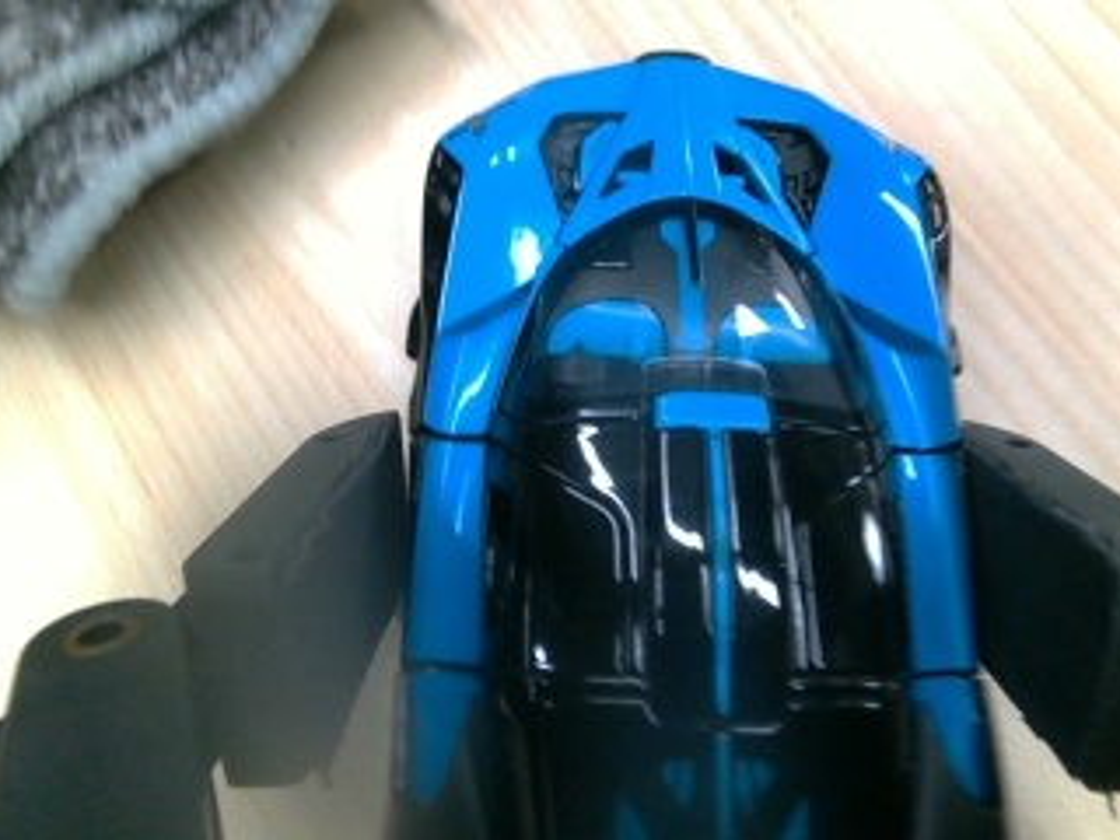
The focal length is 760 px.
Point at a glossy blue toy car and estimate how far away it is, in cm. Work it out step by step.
Location: (694, 666)
Edges: (414, 444), (957, 444)
Span in pixels = 957 - 414 = 543 px
Actual span ≈ 5.6 cm
Distance = focal length × actual span / span in pixels = 760 × 5.6 / 543 = 7.8 cm
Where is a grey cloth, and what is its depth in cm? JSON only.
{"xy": [40, 99], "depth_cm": 10.4}
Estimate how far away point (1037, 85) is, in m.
0.13
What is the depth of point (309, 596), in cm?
6.5
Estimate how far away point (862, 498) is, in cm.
7.7
